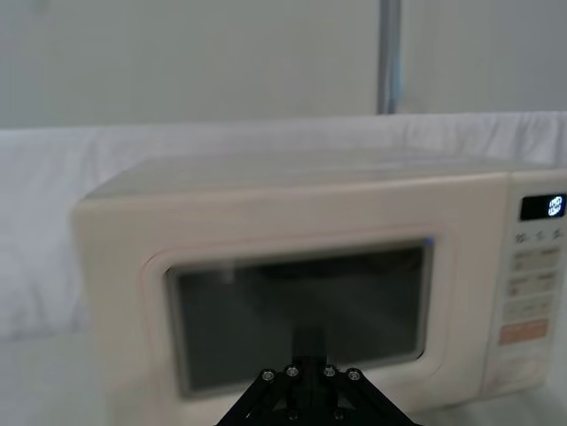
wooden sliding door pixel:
not in view
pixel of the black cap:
not in this picture
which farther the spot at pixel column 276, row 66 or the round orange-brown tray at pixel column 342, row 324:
no round orange-brown tray visible
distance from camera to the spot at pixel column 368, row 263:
29.7 cm
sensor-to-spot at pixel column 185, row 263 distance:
25.4 cm
